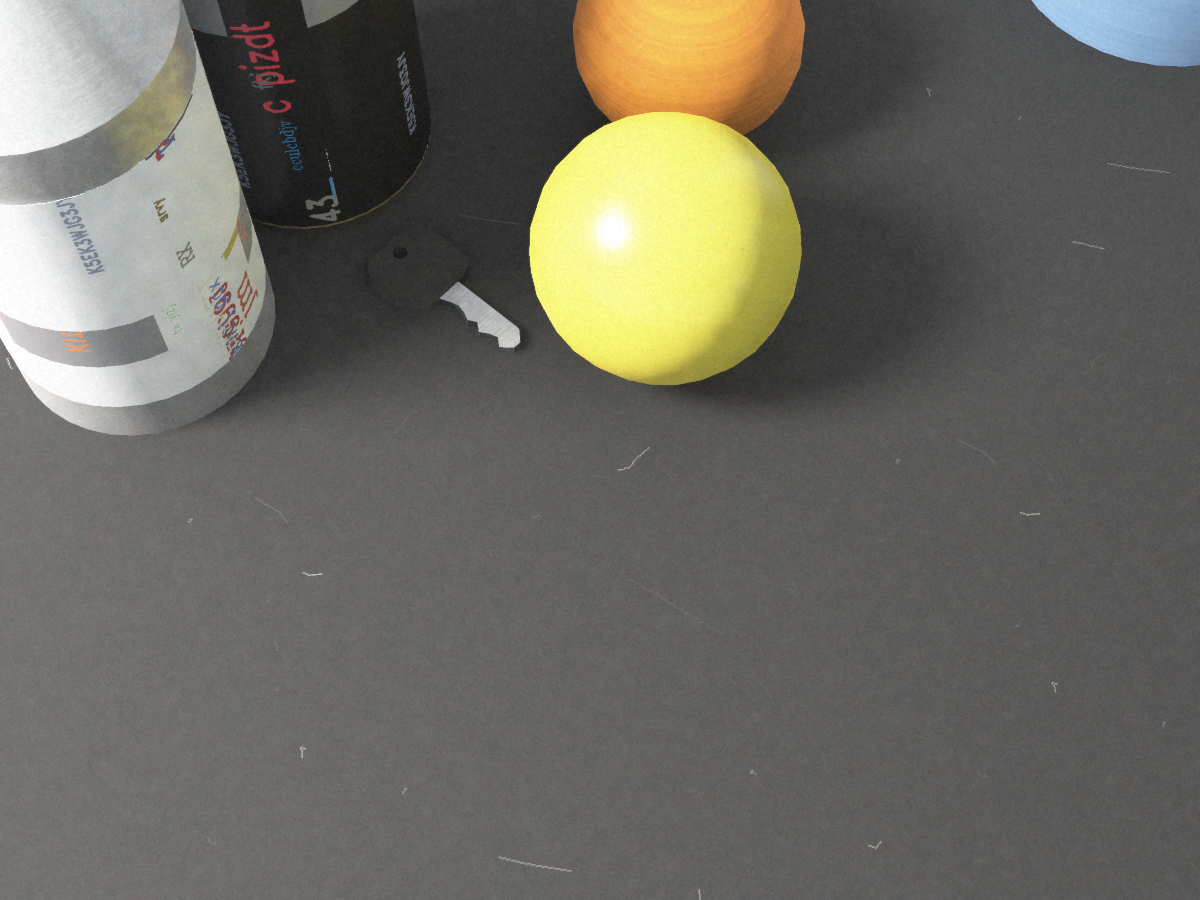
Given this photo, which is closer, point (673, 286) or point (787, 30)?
point (673, 286)

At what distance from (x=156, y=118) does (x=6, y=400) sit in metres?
0.125

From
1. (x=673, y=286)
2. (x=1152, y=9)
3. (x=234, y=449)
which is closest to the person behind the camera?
(x=673, y=286)

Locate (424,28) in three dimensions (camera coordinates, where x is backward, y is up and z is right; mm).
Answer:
(-538, 121, -50)

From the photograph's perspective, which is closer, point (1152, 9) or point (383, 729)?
point (383, 729)

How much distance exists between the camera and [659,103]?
479 millimetres

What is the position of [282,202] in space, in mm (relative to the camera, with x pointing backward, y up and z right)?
(-491, 65, -83)

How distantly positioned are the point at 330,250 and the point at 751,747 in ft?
0.579

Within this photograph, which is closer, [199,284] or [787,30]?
[199,284]

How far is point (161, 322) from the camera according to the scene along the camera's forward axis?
438 mm

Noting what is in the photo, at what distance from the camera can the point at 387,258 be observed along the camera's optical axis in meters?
0.496

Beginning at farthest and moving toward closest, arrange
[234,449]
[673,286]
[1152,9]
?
[1152,9], [234,449], [673,286]

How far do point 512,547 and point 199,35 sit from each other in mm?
142

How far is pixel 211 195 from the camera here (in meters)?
0.425

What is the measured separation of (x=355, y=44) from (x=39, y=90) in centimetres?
9.8

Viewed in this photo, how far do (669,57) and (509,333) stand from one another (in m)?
0.081

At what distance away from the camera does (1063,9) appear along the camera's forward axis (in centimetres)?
52.7

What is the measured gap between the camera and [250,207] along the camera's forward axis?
1.630ft

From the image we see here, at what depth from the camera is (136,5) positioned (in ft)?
1.242

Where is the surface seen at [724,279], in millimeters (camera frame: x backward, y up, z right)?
(-431, 39, 29)

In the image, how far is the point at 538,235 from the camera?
0.448 m

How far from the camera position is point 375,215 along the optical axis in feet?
1.665

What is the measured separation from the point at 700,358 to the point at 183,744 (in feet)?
0.497
